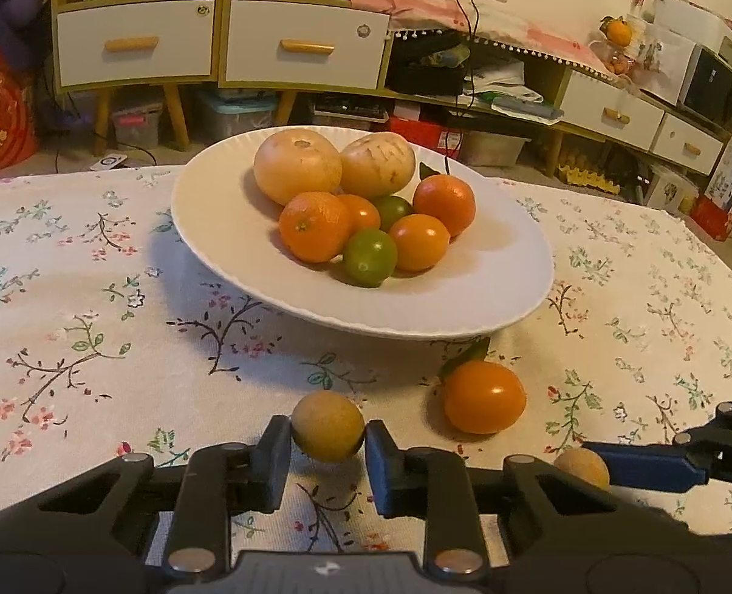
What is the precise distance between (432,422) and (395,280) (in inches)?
3.52

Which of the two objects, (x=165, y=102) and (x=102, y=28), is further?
(x=165, y=102)

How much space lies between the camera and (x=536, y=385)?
221 mm

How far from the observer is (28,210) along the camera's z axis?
0.25 meters

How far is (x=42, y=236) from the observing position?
0.748ft

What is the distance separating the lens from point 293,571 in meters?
0.05

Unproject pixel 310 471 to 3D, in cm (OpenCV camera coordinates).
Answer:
(-2.1, 6.7, 16.4)

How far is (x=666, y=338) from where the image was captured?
274mm

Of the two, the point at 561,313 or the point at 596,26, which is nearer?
the point at 561,313

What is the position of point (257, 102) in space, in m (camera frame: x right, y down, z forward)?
(-0.259, -0.487, 1.026)

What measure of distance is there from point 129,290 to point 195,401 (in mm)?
75

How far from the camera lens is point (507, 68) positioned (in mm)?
1115

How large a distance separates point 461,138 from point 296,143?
1.07 meters

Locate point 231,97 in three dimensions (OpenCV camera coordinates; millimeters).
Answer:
(-323, -500, 1011)

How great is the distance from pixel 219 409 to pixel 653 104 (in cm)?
163.3

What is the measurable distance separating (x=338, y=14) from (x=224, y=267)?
0.94 metres

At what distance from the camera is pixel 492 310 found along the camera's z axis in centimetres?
20.4

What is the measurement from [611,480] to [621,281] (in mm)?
217

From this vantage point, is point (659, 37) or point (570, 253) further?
point (659, 37)

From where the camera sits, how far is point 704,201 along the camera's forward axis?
1.51 meters

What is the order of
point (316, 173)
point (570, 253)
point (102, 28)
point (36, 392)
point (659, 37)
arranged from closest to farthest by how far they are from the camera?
1. point (36, 392)
2. point (316, 173)
3. point (570, 253)
4. point (102, 28)
5. point (659, 37)

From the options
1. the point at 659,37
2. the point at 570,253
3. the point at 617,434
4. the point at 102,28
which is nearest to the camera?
the point at 617,434

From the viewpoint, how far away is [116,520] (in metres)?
0.06
